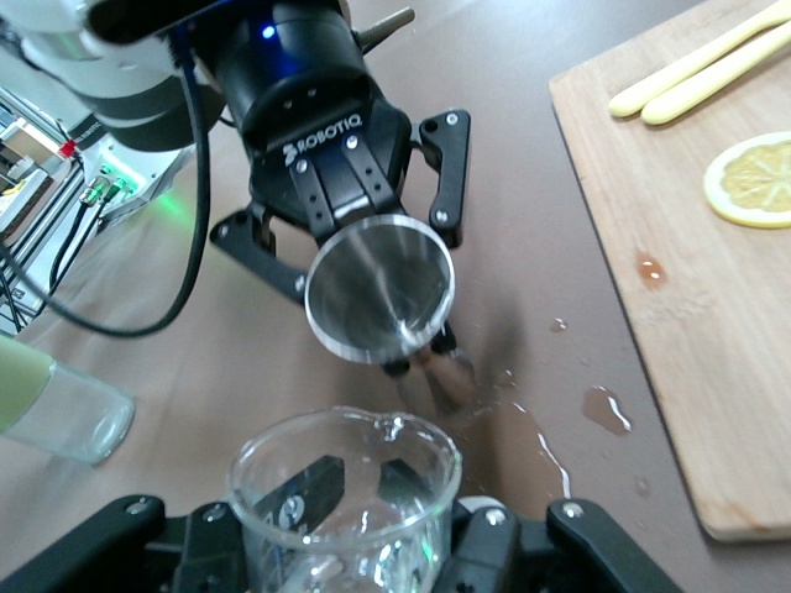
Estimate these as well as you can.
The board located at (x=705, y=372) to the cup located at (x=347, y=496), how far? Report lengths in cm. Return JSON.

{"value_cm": 15.5}

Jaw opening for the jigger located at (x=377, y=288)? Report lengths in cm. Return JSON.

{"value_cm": 5.5}

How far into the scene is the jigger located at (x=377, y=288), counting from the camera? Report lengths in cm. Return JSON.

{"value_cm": 18.0}

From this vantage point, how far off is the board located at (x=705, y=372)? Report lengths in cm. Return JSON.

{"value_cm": 19.7}

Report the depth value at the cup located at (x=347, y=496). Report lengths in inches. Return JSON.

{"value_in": 5.6}

